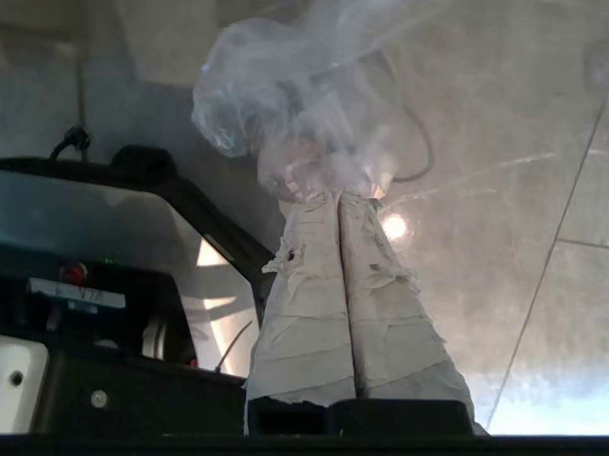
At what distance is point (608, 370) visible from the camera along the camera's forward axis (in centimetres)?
71.5

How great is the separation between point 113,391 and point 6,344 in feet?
0.296

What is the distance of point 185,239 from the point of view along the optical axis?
1.553 feet

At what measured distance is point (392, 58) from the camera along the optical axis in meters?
0.604

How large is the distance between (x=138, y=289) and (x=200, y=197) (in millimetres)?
147

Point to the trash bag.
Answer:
[298, 107]

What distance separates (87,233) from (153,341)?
0.190 metres

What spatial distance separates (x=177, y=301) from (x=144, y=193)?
0.154 meters

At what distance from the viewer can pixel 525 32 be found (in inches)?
22.45

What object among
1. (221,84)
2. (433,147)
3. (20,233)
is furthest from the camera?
(433,147)

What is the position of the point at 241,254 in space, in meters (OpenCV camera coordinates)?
(-0.080, 0.034, 0.514)

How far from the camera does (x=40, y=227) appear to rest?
49.6 centimetres

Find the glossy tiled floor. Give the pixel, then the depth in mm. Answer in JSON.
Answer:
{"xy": [495, 209], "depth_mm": 653}

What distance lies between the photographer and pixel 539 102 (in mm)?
595

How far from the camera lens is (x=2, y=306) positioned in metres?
0.571

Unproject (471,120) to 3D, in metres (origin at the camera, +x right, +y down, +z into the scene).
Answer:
(0.249, -0.162, 0.616)

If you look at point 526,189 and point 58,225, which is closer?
point 58,225

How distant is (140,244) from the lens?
486 mm

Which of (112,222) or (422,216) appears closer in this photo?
(112,222)
